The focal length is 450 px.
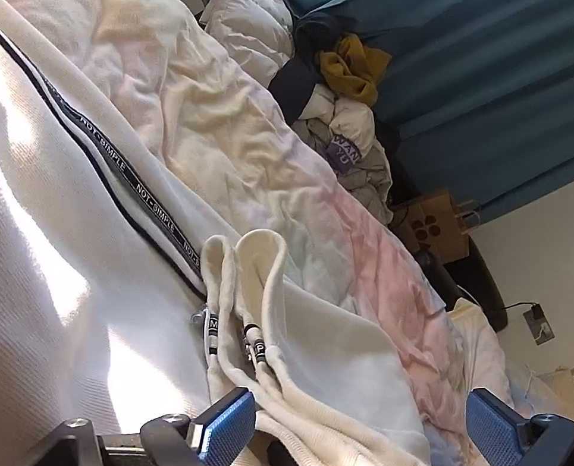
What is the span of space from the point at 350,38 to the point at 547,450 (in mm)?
1362

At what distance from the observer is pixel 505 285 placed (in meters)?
1.86

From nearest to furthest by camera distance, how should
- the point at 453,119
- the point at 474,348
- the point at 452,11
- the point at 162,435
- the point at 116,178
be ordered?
1. the point at 162,435
2. the point at 116,178
3. the point at 474,348
4. the point at 452,11
5. the point at 453,119

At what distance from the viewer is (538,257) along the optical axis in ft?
6.01

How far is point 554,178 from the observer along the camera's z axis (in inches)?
76.41

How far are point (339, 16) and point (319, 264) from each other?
3.480 feet

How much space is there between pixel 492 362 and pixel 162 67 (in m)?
0.92

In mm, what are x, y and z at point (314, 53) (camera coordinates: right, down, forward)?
(63, -518, 1206)

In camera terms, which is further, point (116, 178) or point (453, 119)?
point (453, 119)

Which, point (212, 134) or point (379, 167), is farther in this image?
point (379, 167)

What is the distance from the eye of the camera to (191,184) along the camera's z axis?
37.9cm

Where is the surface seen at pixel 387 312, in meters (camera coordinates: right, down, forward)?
(0.148, 0.117, 0.640)

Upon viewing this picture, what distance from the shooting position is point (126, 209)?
250mm

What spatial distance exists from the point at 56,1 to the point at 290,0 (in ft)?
3.62

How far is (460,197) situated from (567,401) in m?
1.10

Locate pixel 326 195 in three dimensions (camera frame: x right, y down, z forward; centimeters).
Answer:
(5.4, -5.1, 61.1)

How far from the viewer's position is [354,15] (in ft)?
4.40

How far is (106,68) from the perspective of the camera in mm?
326

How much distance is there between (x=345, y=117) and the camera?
120.2cm

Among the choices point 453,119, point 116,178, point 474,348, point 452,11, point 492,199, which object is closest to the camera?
point 116,178

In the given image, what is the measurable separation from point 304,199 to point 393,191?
136.6 cm

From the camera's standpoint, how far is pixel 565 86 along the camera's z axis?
1618 millimetres

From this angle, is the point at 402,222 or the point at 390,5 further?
the point at 402,222
